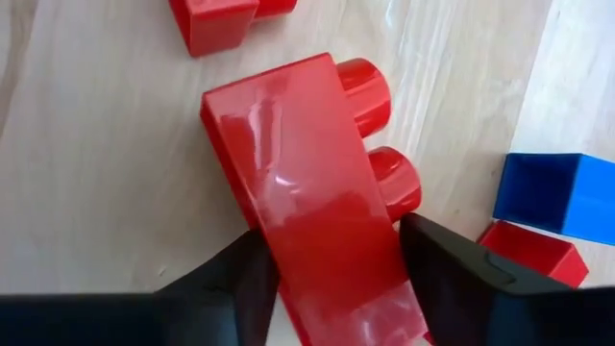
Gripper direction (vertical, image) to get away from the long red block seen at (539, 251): up.
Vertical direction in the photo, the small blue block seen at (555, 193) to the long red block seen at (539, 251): down.
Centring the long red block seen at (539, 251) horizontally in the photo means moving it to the left.
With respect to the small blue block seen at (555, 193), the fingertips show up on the left side of the frame.
